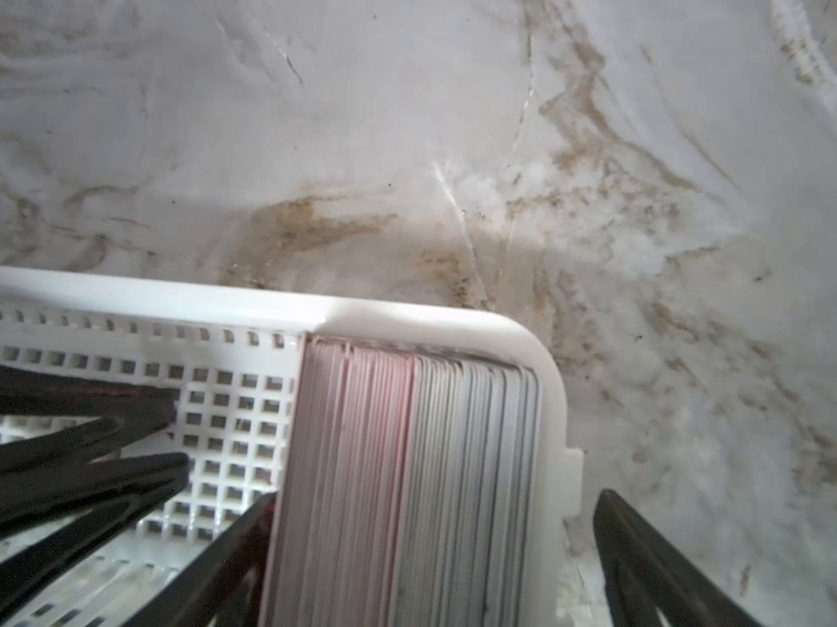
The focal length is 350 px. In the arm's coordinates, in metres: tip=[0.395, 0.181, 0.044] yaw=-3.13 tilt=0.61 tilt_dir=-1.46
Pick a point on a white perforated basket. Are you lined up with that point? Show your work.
White perforated basket: at (208, 340)
Where the gripper would land if lowered vertically: (442, 512)
Gap right in the image ≈ -0.087 m
Gap up in the image ≈ 0.044 m
Image right, in the arm's axes = (cos(yaw), sin(yaw)) = (cos(-3.13), sin(-3.13)) = (-1.000, -0.012)
Image up, in the arm's axes = (-sin(yaw), cos(yaw)) = (0.012, -1.000)
Move = gap right × image right + gap up × image up = -0.087 × (-1.000, -0.012) + 0.044 × (0.012, -1.000) = (0.088, -0.043) m
Goal = tip + move = (0.395, 0.181) + (0.088, -0.043) = (0.483, 0.138) m
Length of the move = √(0.088² + (-0.043)²) = 0.098 m
Lined up (within 0.02 m)? 0.098 ≥ 0.02, so no
